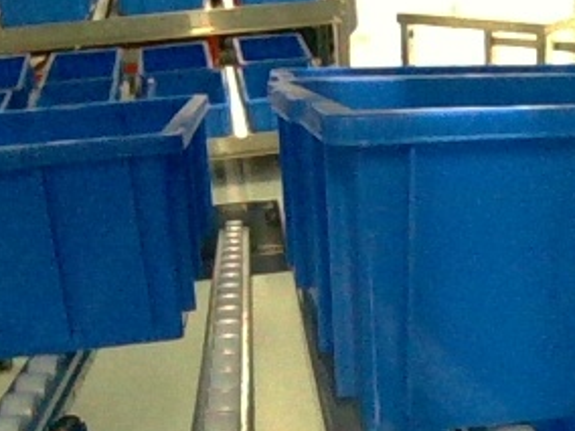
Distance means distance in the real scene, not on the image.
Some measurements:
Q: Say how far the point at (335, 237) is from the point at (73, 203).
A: around 28.5 centimeters
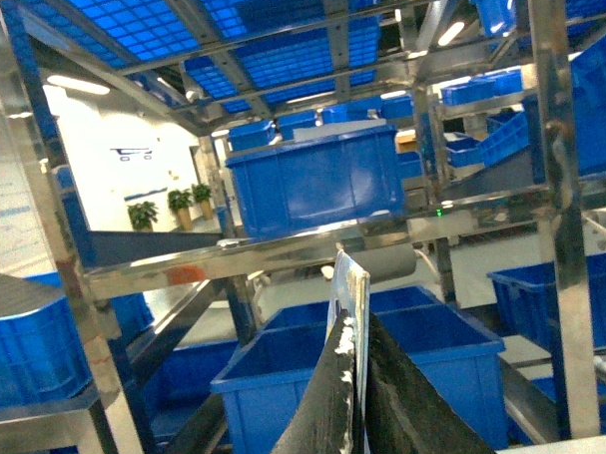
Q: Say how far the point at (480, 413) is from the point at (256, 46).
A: around 80.4 centimeters
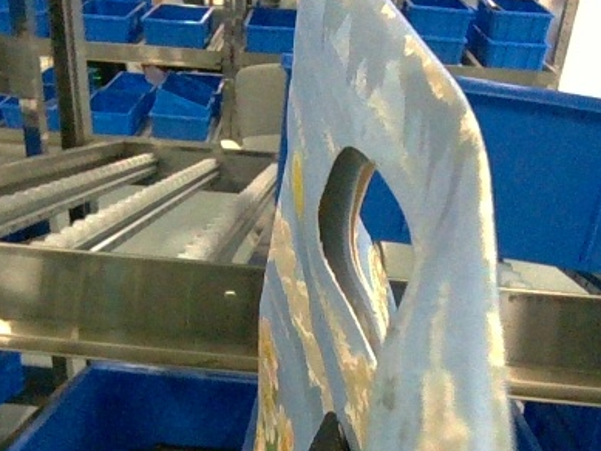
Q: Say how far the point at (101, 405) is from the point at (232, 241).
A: around 56.6 centimeters
